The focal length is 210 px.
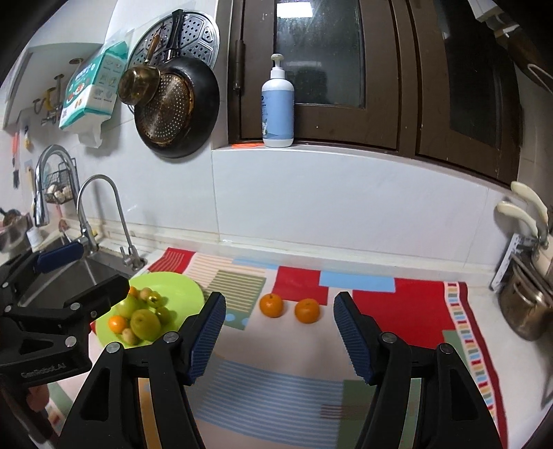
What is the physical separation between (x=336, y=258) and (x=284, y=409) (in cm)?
29.8

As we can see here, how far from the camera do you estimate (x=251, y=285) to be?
15.94 inches

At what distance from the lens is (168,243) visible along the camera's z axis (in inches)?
19.98

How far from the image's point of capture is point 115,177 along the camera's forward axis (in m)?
0.474

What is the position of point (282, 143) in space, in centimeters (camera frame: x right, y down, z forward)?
(0.5, -17.4, 36.7)

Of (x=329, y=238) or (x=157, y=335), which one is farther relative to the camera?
(x=329, y=238)

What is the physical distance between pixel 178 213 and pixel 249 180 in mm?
209

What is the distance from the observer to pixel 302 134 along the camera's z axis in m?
0.400

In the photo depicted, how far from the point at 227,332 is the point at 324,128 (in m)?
0.416

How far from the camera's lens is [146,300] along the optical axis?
33.1cm

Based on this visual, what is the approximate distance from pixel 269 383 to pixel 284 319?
119 mm

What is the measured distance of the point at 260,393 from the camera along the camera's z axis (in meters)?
0.216

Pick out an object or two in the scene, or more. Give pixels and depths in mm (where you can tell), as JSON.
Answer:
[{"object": "lime green plate", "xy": [180, 290], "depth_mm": 368}, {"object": "utensil rack", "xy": [525, 297]}]

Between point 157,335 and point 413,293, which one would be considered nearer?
point 157,335

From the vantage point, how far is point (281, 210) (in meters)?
0.414

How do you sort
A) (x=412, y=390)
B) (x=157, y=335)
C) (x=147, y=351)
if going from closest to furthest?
(x=147, y=351)
(x=412, y=390)
(x=157, y=335)

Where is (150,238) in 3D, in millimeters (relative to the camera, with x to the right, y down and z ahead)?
(-360, 2, 519)

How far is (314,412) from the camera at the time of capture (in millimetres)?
191
